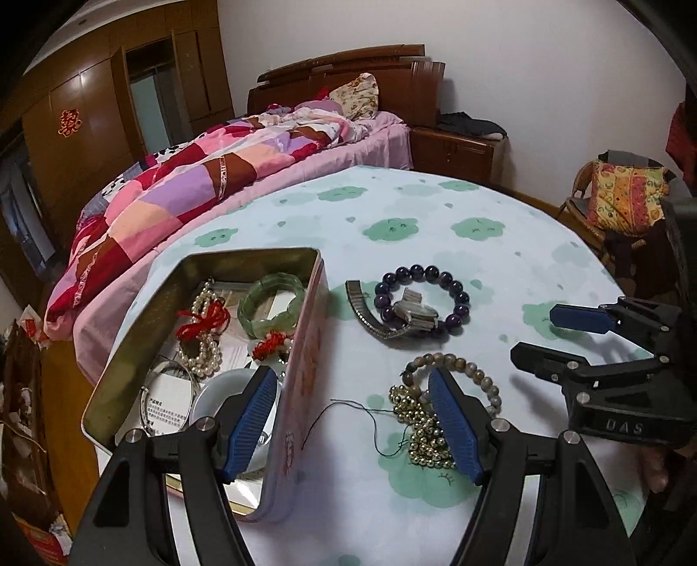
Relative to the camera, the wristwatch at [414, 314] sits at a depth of 18.3cm.
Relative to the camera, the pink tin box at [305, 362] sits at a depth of 16.1cm.
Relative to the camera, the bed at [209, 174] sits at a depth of 77.3cm.
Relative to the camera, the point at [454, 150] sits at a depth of 127.3cm.
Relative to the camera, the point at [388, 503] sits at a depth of 11.7cm.
